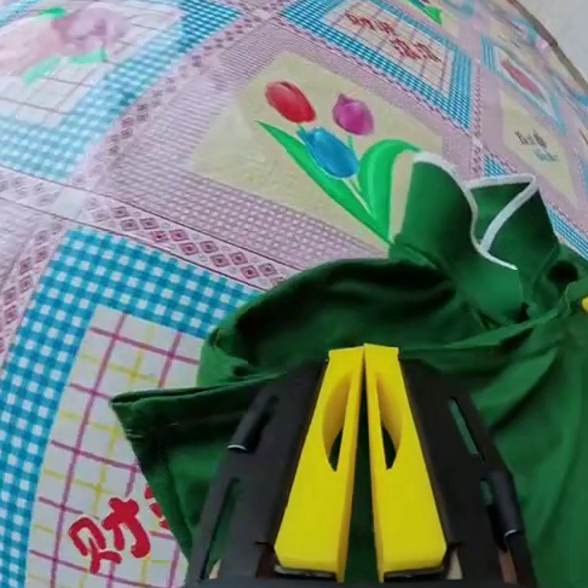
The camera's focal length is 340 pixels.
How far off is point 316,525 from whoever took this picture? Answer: 2.3 in.
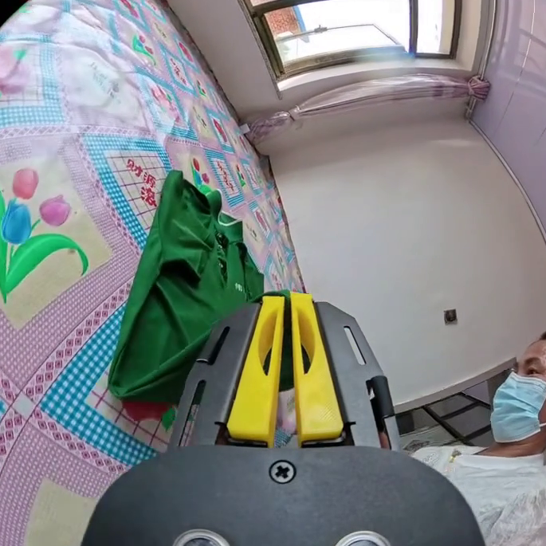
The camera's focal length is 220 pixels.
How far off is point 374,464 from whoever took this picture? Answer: 1.6 in.
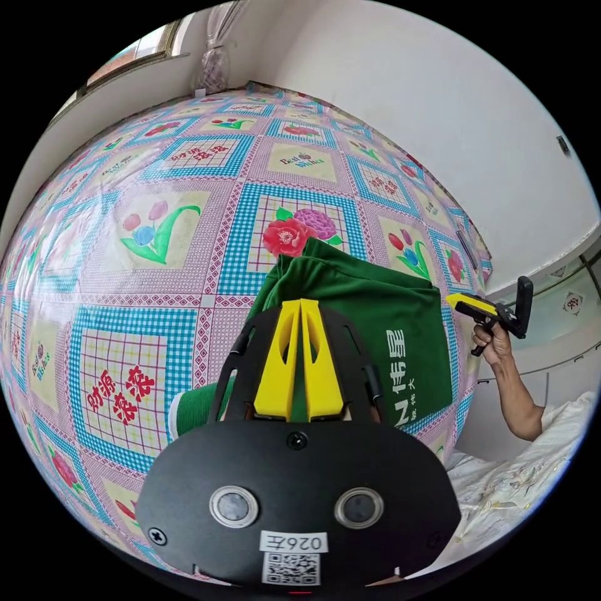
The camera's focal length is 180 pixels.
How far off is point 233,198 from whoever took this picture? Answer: 9.8 in.
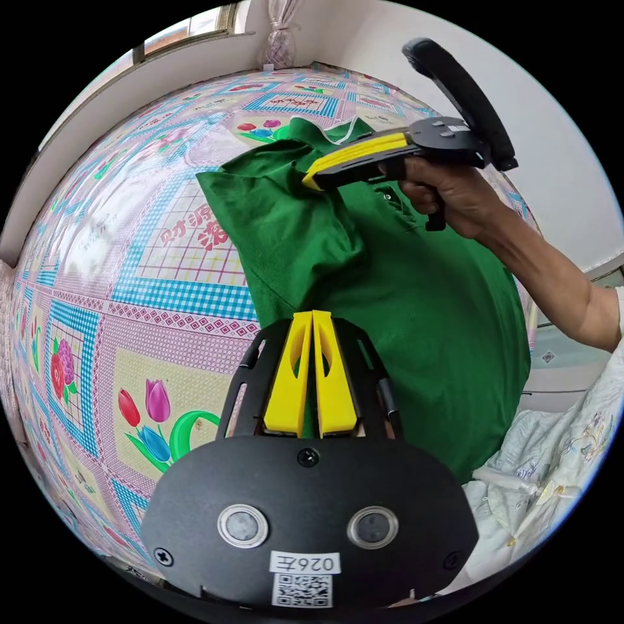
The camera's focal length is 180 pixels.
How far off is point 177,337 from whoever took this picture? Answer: 6.1 in.
